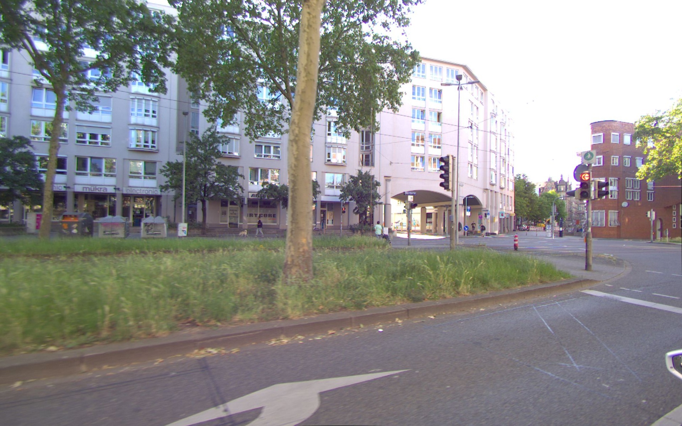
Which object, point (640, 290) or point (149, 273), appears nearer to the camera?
point (149, 273)

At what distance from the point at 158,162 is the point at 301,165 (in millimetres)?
31099

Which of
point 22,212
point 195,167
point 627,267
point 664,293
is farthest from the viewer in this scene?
point 22,212

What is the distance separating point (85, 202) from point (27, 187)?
861 cm

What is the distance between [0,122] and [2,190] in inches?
278

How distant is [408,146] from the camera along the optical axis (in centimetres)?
4127

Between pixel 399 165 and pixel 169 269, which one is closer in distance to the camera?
pixel 169 269

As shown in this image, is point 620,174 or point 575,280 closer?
point 575,280

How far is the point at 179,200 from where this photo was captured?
28.3m

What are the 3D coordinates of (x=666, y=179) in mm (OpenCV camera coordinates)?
(53316, -5722, 57736)

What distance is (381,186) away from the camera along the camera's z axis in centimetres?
3952

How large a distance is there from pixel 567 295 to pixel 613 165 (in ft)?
201

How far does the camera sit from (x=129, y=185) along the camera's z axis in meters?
31.4

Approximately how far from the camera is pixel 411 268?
280 inches

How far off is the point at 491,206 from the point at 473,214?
16.5 ft

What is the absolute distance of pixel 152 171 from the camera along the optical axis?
32206 millimetres

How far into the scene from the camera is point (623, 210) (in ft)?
181

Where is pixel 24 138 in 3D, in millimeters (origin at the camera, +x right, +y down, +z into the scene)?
(-22871, -5278, 25061)

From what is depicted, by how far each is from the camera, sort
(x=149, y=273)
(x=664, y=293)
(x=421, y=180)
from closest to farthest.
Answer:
1. (x=149, y=273)
2. (x=664, y=293)
3. (x=421, y=180)

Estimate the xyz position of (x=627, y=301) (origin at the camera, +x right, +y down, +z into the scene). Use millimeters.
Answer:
(5299, 1555, 6540)

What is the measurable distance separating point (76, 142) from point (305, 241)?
110 ft

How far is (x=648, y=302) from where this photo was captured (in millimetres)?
6516

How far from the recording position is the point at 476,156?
161ft
